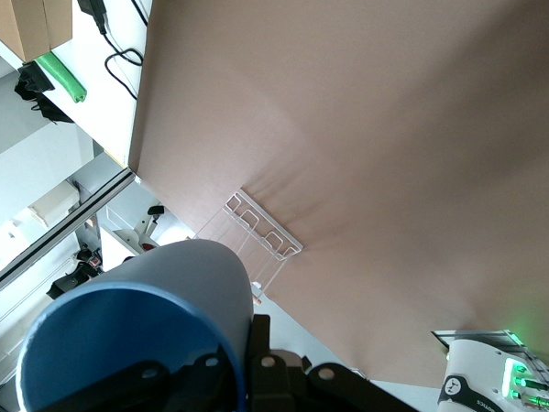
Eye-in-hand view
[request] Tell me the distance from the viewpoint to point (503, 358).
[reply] ~72.4 cm.
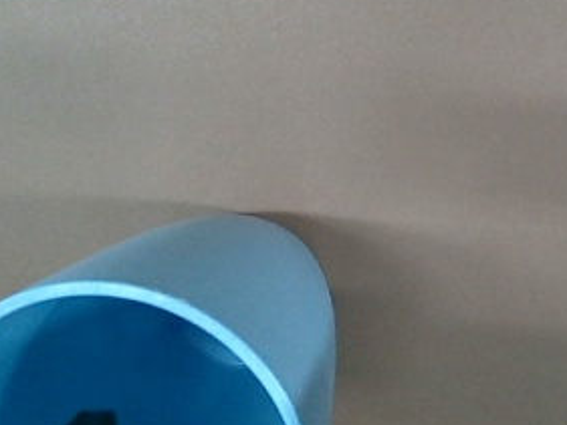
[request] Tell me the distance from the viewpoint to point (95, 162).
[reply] ~25.4 cm.
